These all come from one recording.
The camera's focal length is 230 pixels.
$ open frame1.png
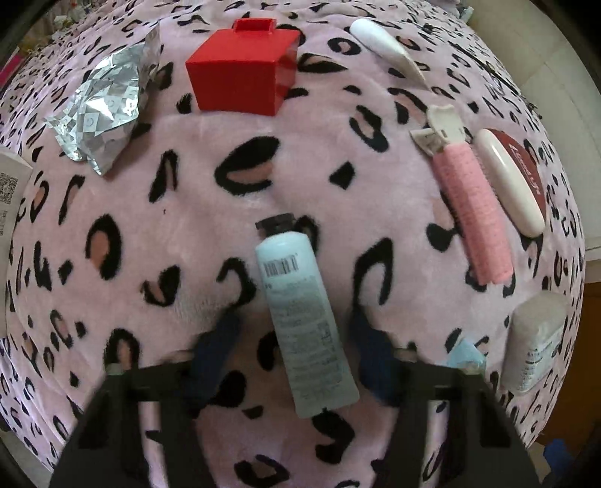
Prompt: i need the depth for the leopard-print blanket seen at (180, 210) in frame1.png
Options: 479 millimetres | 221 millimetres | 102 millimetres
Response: 102 millimetres

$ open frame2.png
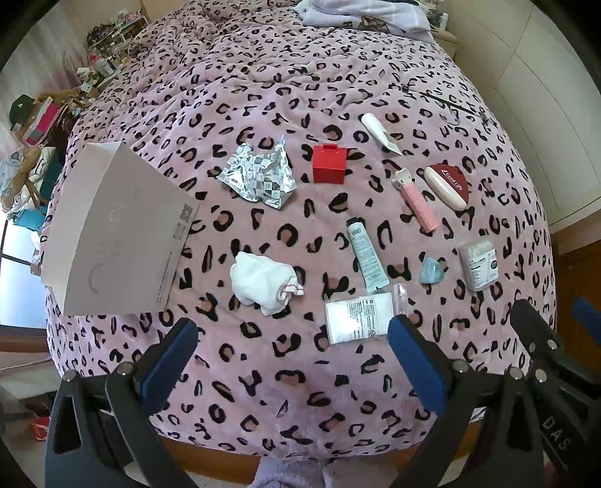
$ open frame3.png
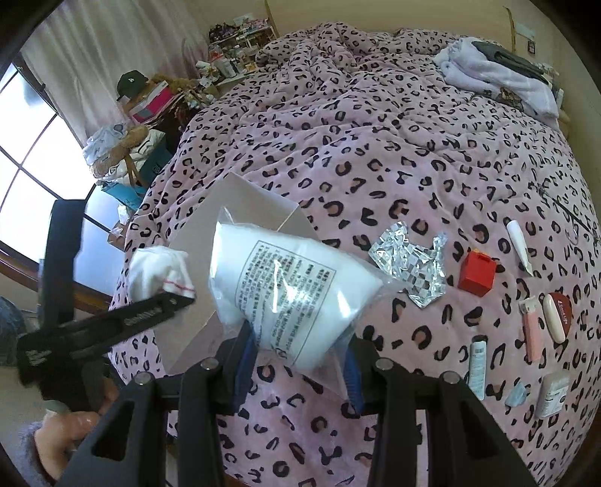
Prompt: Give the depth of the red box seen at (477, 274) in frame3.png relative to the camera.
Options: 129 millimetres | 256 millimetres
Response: 256 millimetres

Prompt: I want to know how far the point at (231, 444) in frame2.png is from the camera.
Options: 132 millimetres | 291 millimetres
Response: 291 millimetres

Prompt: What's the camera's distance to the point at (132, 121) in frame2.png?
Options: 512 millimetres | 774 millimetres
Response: 512 millimetres

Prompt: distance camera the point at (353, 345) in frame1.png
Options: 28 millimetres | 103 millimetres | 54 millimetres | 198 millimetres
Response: 103 millimetres

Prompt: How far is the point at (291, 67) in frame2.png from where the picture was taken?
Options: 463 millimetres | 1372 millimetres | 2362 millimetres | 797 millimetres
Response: 463 millimetres

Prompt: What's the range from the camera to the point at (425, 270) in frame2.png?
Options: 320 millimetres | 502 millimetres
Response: 320 millimetres

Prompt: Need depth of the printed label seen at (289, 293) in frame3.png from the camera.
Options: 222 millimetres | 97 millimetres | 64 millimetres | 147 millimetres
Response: 97 millimetres

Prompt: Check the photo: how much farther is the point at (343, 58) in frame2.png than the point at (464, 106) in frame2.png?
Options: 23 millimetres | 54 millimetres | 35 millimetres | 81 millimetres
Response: 81 millimetres

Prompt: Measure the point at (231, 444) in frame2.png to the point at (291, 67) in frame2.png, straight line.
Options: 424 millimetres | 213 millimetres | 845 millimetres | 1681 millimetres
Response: 845 millimetres

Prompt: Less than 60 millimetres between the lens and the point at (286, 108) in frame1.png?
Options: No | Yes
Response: No

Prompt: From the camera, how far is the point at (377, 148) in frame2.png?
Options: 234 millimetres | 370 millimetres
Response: 370 millimetres

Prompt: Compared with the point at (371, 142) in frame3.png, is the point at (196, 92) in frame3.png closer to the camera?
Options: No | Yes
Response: No

